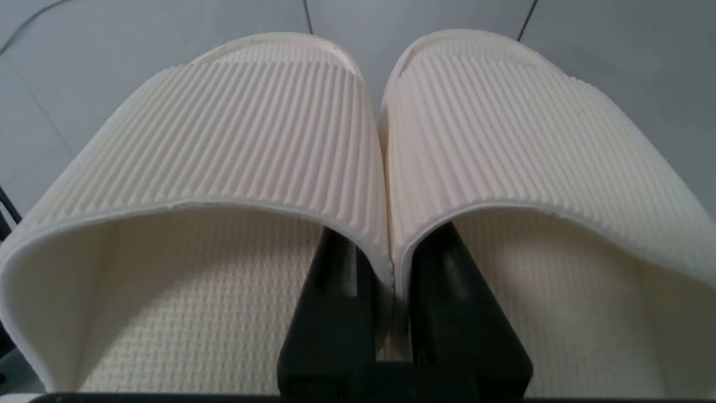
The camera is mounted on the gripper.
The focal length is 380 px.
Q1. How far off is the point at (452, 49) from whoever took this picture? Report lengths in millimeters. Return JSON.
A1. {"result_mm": 158}

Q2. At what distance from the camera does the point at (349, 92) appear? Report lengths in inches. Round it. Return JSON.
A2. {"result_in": 5}

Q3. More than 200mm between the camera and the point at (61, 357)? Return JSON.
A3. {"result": false}

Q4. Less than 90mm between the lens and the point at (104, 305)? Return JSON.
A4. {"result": false}

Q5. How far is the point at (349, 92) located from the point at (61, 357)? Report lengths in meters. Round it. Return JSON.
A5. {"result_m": 0.12}

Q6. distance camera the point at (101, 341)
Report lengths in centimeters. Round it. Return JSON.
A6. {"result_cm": 12}

